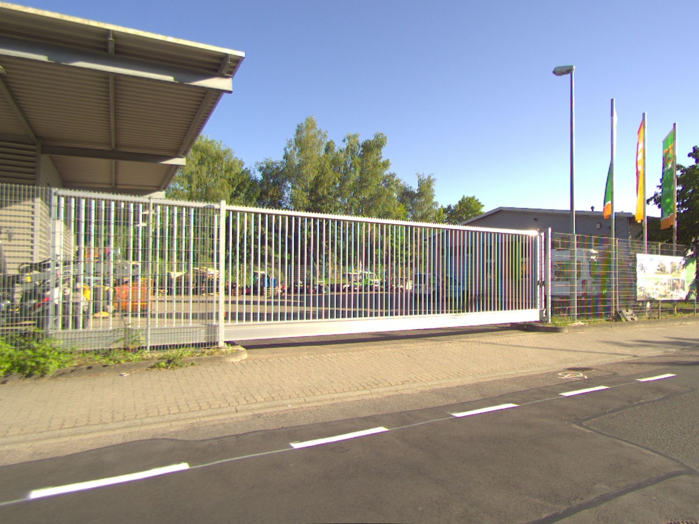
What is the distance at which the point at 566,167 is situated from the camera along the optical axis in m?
12.9

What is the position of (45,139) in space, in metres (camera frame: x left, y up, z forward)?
(9.95, 3.86, 14.45)

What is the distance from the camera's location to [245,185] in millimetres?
51074

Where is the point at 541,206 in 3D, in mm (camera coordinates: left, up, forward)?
(-11478, 3164, 25379)

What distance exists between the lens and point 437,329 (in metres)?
11.0

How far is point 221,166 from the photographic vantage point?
1873 inches

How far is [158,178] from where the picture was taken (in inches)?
847

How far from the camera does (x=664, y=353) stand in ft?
27.8

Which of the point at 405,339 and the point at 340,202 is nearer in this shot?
the point at 405,339

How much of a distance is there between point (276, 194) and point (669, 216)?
43.9 meters

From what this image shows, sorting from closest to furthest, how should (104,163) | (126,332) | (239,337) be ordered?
(126,332) → (239,337) → (104,163)

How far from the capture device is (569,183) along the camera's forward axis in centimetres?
1286

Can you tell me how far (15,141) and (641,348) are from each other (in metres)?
18.2

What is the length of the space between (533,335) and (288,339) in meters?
5.67

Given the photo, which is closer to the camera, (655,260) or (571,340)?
(571,340)

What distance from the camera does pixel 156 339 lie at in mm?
7401

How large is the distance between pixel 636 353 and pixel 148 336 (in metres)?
9.30

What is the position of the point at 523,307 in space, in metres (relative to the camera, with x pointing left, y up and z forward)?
(-4.71, -1.18, 11.52)

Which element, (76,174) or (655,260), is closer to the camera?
(655,260)

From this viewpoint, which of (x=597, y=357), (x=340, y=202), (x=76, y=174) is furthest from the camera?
(x=340, y=202)

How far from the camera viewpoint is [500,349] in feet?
28.2

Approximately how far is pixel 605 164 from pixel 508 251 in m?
6.95

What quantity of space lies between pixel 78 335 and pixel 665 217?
63.6 ft
